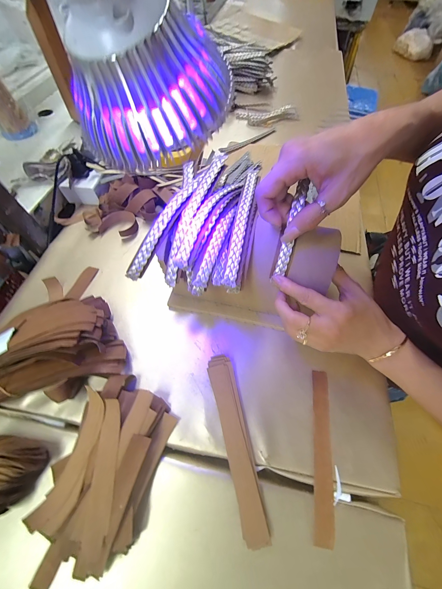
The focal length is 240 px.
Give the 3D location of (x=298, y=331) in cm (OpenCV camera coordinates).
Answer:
(8.2, 3.9, 24.6)

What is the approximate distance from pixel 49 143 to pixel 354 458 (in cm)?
76.9

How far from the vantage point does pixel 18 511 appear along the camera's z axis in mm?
240

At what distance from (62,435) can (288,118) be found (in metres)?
0.766

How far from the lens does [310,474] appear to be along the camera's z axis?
0.824 ft

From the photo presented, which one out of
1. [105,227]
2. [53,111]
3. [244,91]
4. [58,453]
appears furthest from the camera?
[244,91]

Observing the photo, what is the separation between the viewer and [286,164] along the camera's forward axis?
19.8 cm

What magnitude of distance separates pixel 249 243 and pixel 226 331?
0.130 metres

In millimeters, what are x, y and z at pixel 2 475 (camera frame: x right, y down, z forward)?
(-201, 167, 221)

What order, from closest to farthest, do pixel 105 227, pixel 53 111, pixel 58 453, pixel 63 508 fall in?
pixel 63 508 → pixel 58 453 → pixel 105 227 → pixel 53 111

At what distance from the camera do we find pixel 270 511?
0.240m

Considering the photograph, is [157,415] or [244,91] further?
[244,91]

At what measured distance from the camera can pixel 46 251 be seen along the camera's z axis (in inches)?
15.36

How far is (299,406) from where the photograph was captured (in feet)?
0.930

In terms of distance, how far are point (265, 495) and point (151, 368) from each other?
7.28 inches

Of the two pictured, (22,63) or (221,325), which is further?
(22,63)

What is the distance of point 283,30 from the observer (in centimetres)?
85.1

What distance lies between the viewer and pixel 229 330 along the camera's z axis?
0.326 metres

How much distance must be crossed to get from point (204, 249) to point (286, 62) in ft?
3.098

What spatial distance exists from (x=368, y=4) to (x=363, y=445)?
2319 millimetres

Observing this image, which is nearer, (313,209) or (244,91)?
(313,209)

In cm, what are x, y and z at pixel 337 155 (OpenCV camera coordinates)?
(9.5, -11.3, 18.9)

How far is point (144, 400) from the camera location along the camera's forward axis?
25.6 cm
